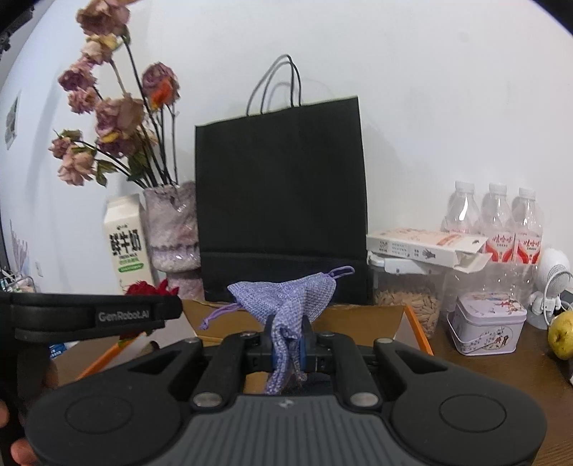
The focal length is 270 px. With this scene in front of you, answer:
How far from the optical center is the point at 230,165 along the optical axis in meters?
0.354

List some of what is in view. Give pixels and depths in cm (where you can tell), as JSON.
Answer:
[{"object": "purple knitted pouch", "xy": [290, 305], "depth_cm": 12.5}, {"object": "pouch drawstring", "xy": [205, 322]}]

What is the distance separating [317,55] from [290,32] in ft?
0.245

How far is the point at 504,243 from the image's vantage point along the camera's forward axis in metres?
0.302

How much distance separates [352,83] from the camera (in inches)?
14.11

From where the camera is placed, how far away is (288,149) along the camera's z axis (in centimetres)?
31.9

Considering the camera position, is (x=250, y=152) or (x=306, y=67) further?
(x=306, y=67)

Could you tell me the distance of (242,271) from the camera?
389 millimetres

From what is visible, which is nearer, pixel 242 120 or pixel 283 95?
pixel 242 120

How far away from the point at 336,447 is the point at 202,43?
0.639m

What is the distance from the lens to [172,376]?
0.064 m

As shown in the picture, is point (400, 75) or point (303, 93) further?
point (303, 93)

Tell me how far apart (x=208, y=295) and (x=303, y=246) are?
0.184m

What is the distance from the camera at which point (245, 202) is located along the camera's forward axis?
14.20 inches

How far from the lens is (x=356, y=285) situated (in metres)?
0.333

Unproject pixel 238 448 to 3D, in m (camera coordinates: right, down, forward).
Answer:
(-0.009, 0.036, 0.040)

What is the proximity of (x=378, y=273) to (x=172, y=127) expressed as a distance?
48.4 cm

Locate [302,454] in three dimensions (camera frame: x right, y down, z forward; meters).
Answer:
(0.003, 0.036, 0.039)
